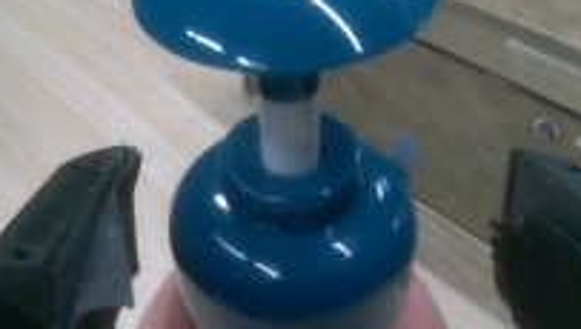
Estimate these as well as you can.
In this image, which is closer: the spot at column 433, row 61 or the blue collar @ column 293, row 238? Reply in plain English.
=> The blue collar @ column 293, row 238, by the look of it.
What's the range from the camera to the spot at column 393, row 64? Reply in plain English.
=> Depth: 22.5cm.
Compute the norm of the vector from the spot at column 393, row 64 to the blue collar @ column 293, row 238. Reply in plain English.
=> Around 16.5cm, point to point.
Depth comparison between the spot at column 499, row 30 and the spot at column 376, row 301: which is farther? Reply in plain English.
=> That would be the spot at column 499, row 30.
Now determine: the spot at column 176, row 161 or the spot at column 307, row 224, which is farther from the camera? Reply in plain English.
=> That's the spot at column 176, row 161.
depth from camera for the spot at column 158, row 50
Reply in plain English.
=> Estimated at 34.9cm.
